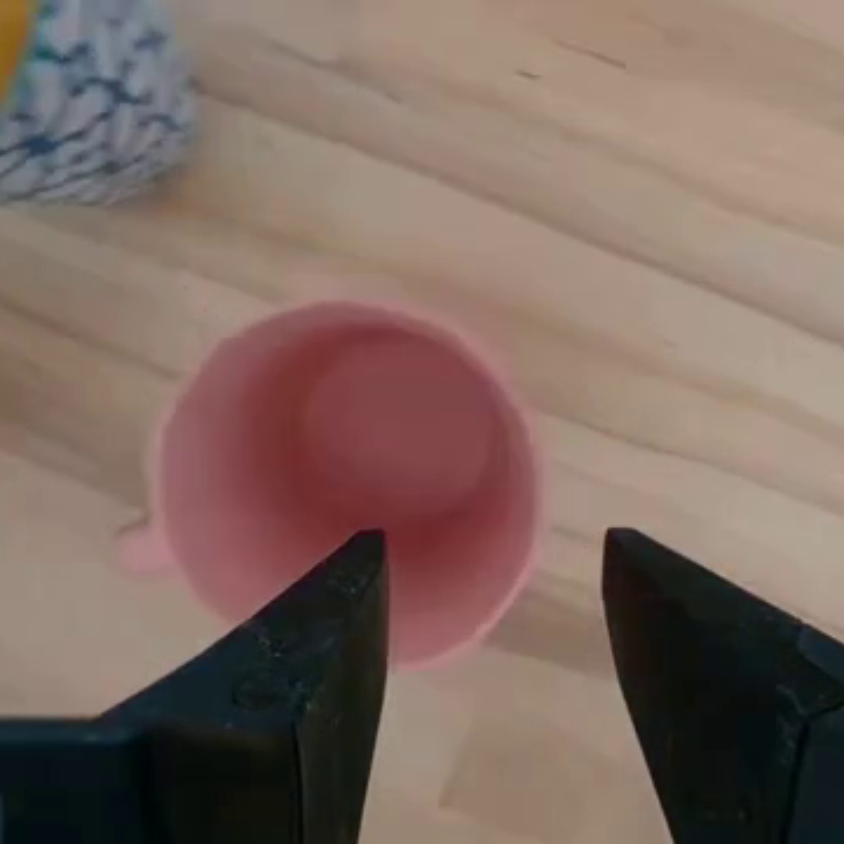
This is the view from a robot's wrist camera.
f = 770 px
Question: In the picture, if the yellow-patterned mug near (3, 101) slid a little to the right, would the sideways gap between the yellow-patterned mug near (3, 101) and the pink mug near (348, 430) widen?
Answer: No.

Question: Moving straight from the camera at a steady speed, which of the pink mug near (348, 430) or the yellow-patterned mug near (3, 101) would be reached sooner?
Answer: The yellow-patterned mug.

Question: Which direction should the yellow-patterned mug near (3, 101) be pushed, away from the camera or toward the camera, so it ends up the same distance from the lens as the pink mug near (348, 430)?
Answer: Away from the camera.

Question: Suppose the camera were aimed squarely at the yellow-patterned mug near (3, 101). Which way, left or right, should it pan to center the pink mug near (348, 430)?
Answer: Right.

